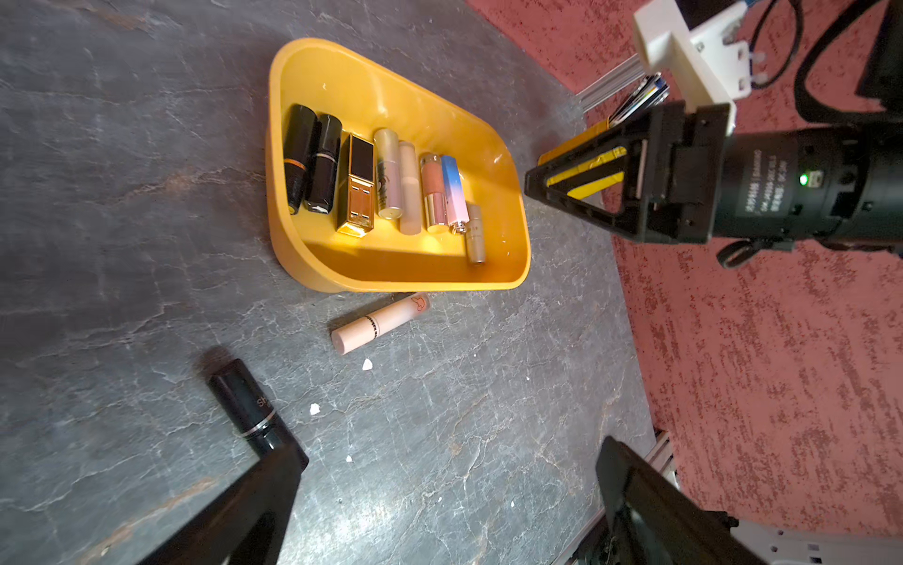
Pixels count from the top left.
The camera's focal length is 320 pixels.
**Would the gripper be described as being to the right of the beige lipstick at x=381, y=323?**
yes

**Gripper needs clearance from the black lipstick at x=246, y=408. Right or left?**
right

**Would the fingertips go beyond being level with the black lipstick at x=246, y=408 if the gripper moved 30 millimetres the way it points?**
no

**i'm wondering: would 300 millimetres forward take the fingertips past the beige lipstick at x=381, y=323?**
yes

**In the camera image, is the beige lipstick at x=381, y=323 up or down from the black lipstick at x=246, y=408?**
up

